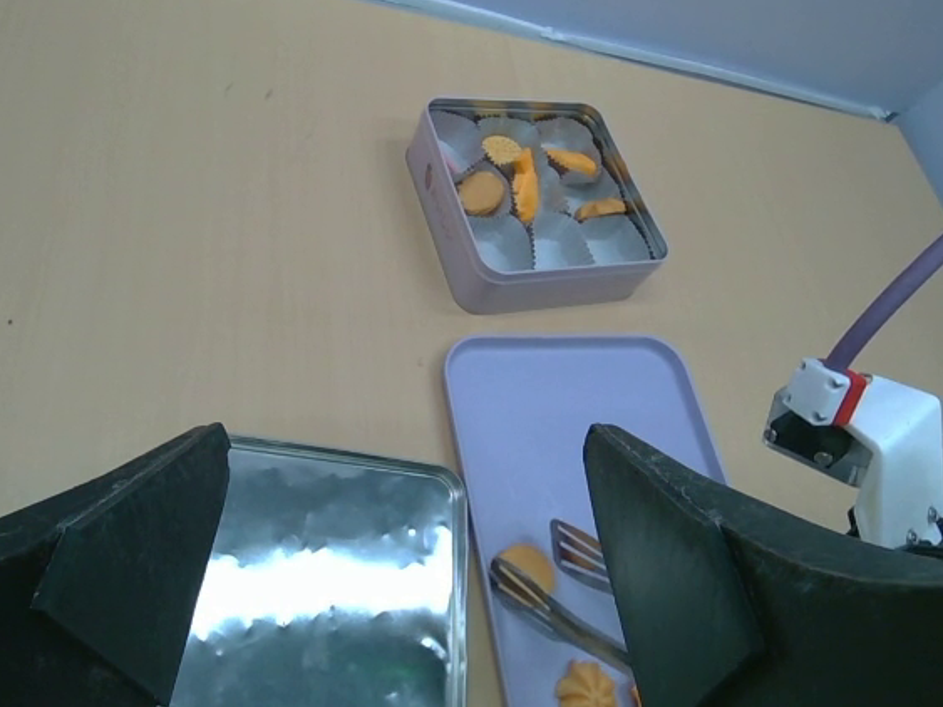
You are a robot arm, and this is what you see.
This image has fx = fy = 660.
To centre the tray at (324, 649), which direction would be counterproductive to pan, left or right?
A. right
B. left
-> A. right
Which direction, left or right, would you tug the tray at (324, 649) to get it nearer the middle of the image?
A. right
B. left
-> A. right
